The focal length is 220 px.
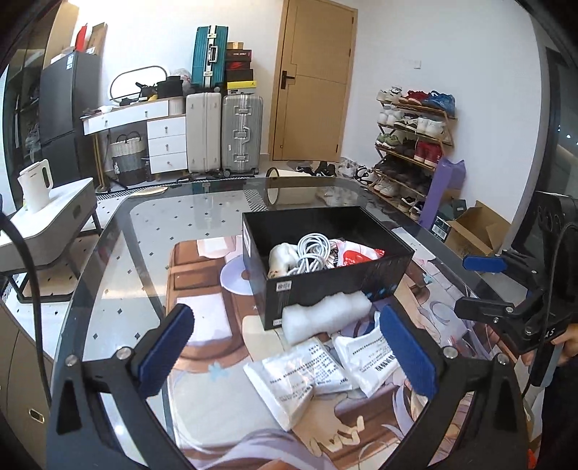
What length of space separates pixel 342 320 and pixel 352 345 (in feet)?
0.09

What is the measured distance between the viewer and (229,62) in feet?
4.70

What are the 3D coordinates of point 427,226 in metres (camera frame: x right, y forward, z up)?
(0.984, 1.344, 0.095)

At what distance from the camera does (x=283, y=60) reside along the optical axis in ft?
5.83

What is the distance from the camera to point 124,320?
0.19m

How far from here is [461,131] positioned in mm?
1108

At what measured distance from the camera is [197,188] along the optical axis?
0.53m

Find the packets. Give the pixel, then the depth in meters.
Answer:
(307, 369), 0.175 meters

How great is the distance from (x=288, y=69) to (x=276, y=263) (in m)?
2.44

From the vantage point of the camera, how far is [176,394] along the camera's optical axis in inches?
5.50

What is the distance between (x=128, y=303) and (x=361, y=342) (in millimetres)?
272

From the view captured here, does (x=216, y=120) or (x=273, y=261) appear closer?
(x=273, y=261)

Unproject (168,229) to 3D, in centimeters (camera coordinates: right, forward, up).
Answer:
(-21.5, 35.8, 2.0)

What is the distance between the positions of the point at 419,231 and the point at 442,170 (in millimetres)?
1101

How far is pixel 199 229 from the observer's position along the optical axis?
0.37 meters

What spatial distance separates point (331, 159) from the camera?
2.68m

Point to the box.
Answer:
(325, 260)

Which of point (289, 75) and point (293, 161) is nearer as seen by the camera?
point (289, 75)

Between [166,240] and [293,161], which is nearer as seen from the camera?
[166,240]
